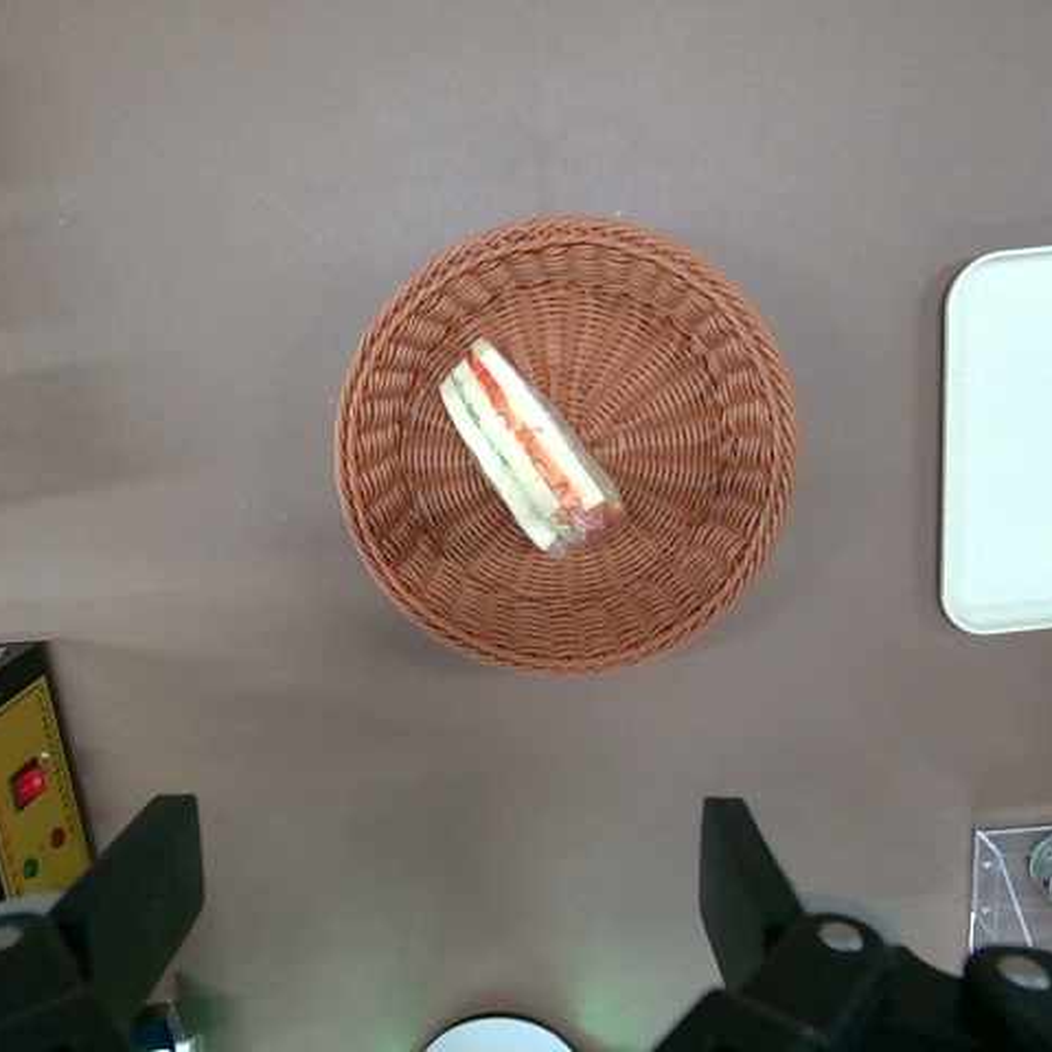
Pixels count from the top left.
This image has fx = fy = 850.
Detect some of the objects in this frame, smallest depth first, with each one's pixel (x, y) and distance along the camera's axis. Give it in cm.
1. plastic wrapped food: [553, 487]; 47.8 cm
2. brown wicker basket: [656, 360]; 56.1 cm

